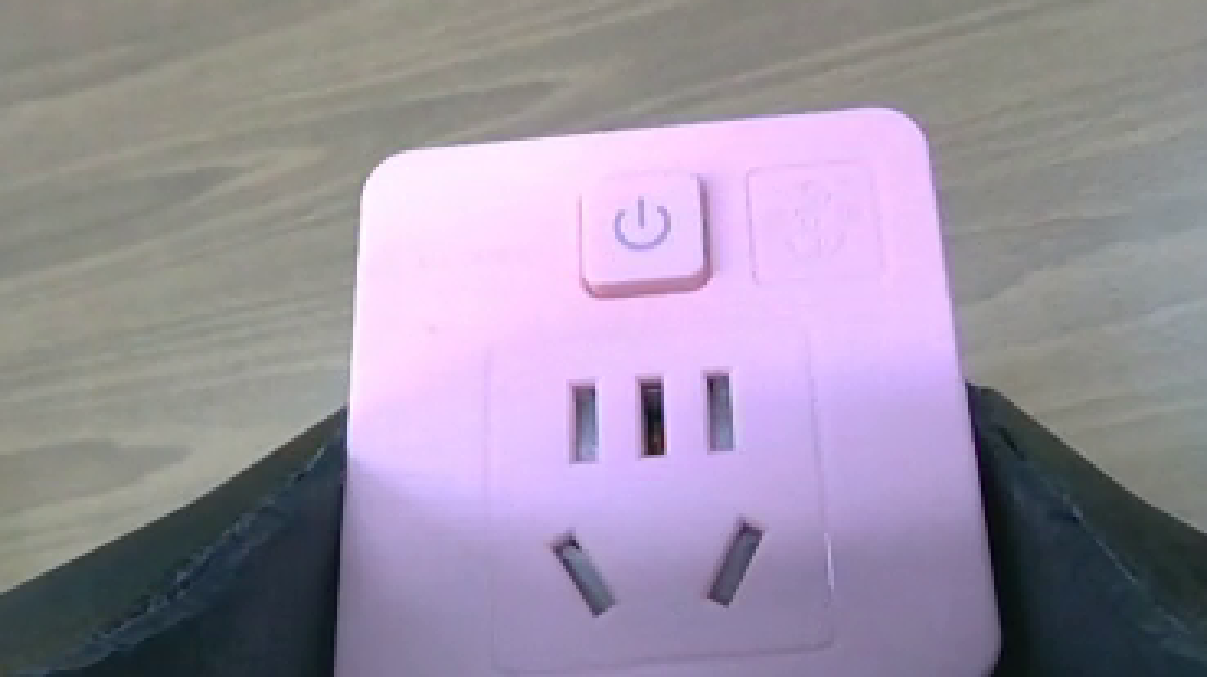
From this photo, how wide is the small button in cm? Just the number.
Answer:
1.2
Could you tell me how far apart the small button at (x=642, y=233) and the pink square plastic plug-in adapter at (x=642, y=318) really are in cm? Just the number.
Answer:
0.8
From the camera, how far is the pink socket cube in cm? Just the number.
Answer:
11.8
